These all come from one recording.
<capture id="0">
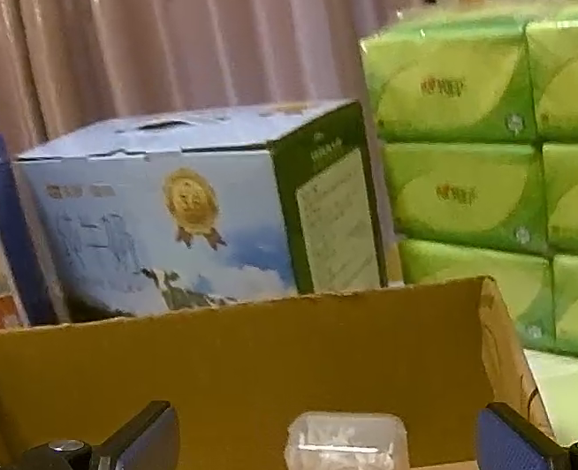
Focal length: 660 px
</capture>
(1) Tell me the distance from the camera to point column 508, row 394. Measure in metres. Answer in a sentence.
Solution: As far as I can tell, point column 508, row 394 is 0.276m from the camera.
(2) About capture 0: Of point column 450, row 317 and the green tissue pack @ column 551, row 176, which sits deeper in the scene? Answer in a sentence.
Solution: When point column 450, row 317 and the green tissue pack @ column 551, row 176 are compared by camera distance, the farther is the green tissue pack @ column 551, row 176.
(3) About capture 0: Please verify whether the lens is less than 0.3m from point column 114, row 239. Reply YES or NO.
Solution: NO
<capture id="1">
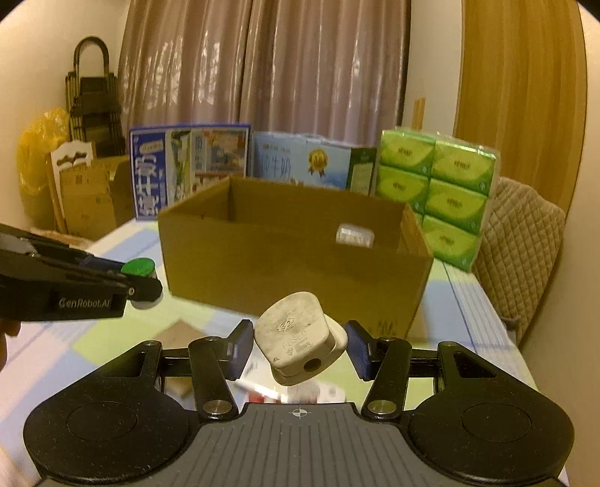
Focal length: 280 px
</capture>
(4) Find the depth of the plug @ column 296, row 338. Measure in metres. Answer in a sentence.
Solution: The picture puts the plug @ column 296, row 338 at a depth of 0.125m.
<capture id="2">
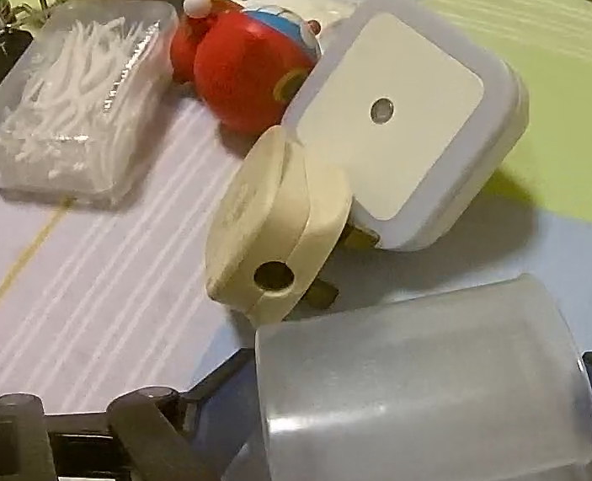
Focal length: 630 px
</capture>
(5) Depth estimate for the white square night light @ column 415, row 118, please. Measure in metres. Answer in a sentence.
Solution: From the viewpoint of this photo, the white square night light @ column 415, row 118 is 0.170m away.
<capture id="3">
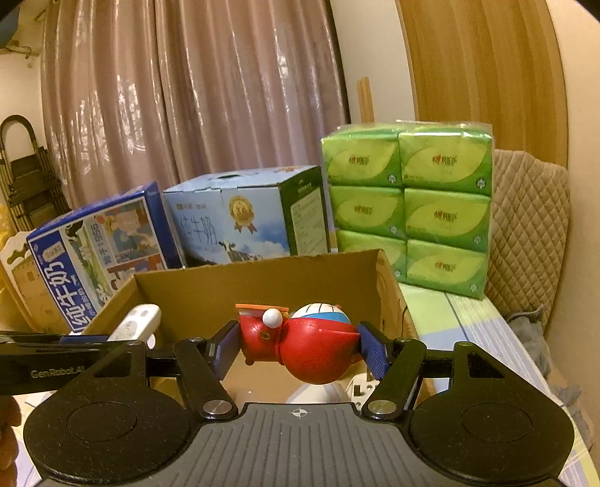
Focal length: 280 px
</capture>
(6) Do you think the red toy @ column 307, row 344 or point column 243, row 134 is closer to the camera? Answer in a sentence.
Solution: Comparing the red toy @ column 307, row 344 with point column 243, row 134, the nearer to the camera is the red toy @ column 307, row 344.
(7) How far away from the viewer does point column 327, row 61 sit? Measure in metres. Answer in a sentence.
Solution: Along the camera's viewing axis, point column 327, row 61 is 1.049m out.
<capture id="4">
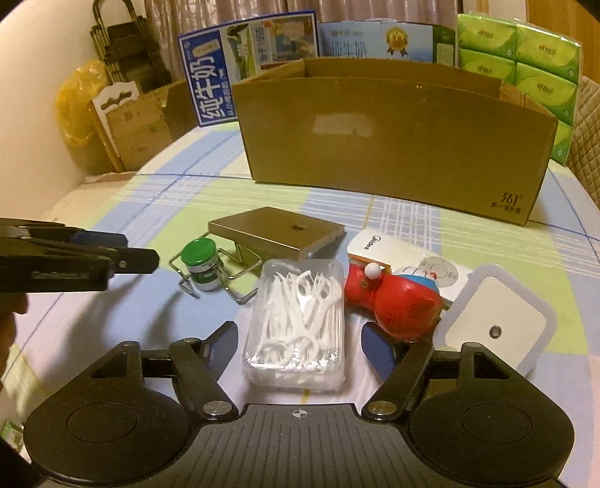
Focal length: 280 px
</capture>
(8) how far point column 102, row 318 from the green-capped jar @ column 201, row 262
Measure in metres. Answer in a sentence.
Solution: The direct distance between point column 102, row 318 and the green-capped jar @ column 201, row 262 works out to 0.120m.
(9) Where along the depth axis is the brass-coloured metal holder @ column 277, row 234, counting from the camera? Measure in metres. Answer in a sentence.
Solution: Relative to the camera, the brass-coloured metal holder @ column 277, row 234 sits at a depth of 0.209m.
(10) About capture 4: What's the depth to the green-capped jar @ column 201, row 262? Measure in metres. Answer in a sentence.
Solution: The distance from the camera to the green-capped jar @ column 201, row 262 is 0.201m.
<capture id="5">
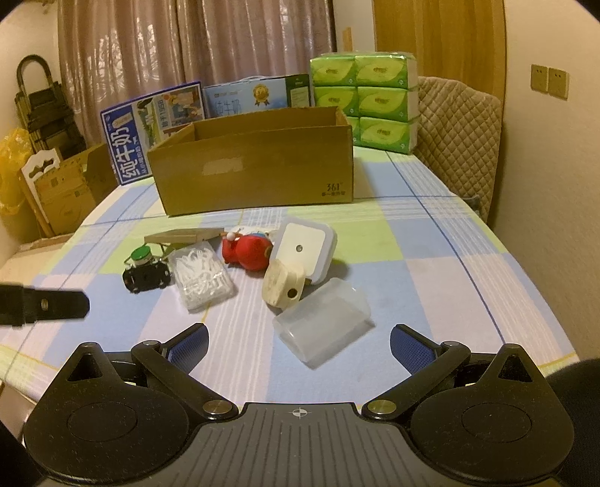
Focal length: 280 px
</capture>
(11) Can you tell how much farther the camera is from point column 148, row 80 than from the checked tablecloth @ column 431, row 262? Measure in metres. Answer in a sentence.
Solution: The camera's distance to point column 148, row 80 is greater than its distance to the checked tablecloth @ column 431, row 262 by 0.962m.
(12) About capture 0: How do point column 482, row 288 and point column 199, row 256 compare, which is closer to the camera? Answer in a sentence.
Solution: Of point column 482, row 288 and point column 199, row 256, the one in front from the camera's view is point column 482, row 288.
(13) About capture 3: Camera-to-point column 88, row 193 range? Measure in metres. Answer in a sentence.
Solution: Point column 88, row 193 is at a depth of 1.330m.
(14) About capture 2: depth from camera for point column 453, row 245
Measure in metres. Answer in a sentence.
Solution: In camera coordinates, point column 453, row 245 has a depth of 0.192m.
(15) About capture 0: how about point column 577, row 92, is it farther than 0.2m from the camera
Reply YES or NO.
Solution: YES
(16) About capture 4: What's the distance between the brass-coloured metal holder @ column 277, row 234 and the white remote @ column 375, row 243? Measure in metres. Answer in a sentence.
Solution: Measured in 3D, the distance from the brass-coloured metal holder @ column 277, row 234 to the white remote @ column 375, row 243 is 0.078m.
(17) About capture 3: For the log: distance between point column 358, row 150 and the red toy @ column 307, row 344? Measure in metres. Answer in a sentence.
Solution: Taking depth into account, point column 358, row 150 and the red toy @ column 307, row 344 are 0.345m apart.
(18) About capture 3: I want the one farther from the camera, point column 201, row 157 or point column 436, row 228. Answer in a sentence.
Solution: Out of point column 201, row 157 and point column 436, row 228, the one further from the camera is point column 201, row 157.
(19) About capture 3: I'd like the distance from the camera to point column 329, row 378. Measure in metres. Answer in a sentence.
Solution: Point column 329, row 378 sits 0.118m from the camera.
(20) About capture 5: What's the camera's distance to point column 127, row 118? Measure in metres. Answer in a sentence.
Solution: As far as I can tell, point column 127, row 118 is 0.542m from the camera.
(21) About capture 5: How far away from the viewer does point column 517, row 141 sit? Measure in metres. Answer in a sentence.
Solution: Measured from the camera, point column 517, row 141 is 0.674m away.
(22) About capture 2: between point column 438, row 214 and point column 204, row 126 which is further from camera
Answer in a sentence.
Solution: From the camera's viewpoint, the farther of point column 438, row 214 and point column 204, row 126 is point column 204, row 126.
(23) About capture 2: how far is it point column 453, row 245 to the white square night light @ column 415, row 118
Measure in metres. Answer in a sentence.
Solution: Between point column 453, row 245 and the white square night light @ column 415, row 118, the distance is 0.045m.
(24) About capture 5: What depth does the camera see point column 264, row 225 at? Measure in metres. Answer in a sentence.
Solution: Along the camera's viewing axis, point column 264, row 225 is 0.413m out.
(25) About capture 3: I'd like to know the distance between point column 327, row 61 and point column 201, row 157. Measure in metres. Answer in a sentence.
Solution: From point column 327, row 61 to point column 201, row 157 it is 0.763m.
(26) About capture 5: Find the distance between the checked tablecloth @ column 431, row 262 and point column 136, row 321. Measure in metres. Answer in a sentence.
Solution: The actual distance between the checked tablecloth @ column 431, row 262 and point column 136, row 321 is close to 0.350m.
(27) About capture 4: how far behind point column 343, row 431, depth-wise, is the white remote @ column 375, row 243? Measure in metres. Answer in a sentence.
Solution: The white remote @ column 375, row 243 is more remote from the camera than point column 343, row 431 by 0.170m.
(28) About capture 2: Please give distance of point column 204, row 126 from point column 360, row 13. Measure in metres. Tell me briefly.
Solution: Straight-line distance, point column 204, row 126 to point column 360, row 13: 0.077m.
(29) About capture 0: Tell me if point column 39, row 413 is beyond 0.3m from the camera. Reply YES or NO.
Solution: YES
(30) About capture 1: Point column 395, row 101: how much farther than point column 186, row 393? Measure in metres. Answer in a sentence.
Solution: Depth-wise, point column 395, row 101 exceeds point column 186, row 393 by 0.992m.
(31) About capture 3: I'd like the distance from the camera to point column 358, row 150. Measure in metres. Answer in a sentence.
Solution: The camera sees point column 358, row 150 at a depth of 0.387m.
